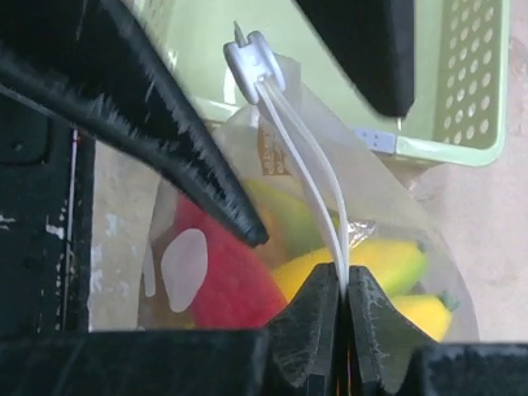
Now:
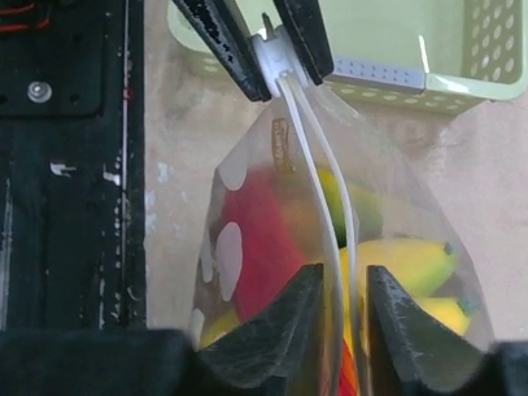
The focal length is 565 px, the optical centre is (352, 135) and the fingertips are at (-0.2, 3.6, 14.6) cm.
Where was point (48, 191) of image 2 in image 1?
out of view
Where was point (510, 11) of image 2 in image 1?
[487, 67]
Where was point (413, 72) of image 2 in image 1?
[383, 135]
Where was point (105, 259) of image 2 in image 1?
[43, 320]
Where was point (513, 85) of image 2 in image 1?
[487, 150]
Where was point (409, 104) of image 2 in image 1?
[378, 158]
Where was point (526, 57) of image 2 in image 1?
[501, 116]
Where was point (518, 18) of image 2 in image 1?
[495, 75]
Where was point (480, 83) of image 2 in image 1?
[453, 148]
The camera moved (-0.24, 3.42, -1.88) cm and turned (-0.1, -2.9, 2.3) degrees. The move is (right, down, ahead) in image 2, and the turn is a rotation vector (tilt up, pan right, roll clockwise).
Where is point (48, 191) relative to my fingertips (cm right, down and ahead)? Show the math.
Same point in image 1: out of view, so can't triangulate
Depth by eye ≈ 33.4 cm
Right of the camera = (x - centre x) · depth / focal length = (48 - 352) · 33.4 / 565 = -18.0 cm
Down from the camera = (y - centre y) · depth / focal length = (191 - 135) · 33.4 / 565 = 3.3 cm
Offset = (right, down, depth) - fingertips = (-18.0, 3.3, 33.4) - (-0.2, 3.6, 14.6) = (-17.8, -0.3, 18.8) cm
Between the fingers? no
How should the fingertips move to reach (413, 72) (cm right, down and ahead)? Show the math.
Same point in image 1: (383, 135)
Lens distortion: small
With the camera's turn undone = (383, 135) rotated by (0.1, 2.9, -2.3) degrees = (412, 132)
Shift in y = 132 - 72 = 60 px
Pixels from centre = 132 - 135 = -3 px
Depth = (focal length · move down - pixels from centre · move ahead) / shift = (565 · 3.42 - (-3) · (-1.88)) / 60 = (1932.3 - 5.64) / 60 = 1926.66 / 60 = 32.1 cm
Right of the camera = (x - centre x) · depth / focal length = (413 - 352) · 32.1 / 565 = 3.5 cm
Down from the camera = (y - centre y) · depth / focal length = (72 - 135) · 32.1 / 565 = -3.6 cm
Offset = (right, down, depth) - fingertips = (3.5, -3.6, 32.1) - (-0.2, 3.6, 14.6) = (3.7, -7.2, 17.5) cm
Between the fingers? no
